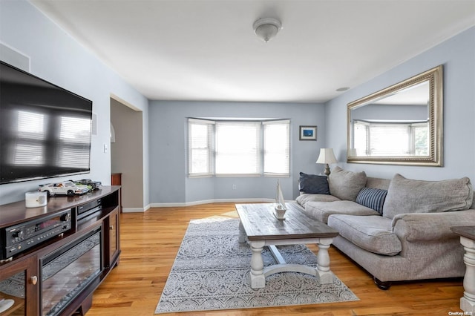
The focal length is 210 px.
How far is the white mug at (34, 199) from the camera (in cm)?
141.0
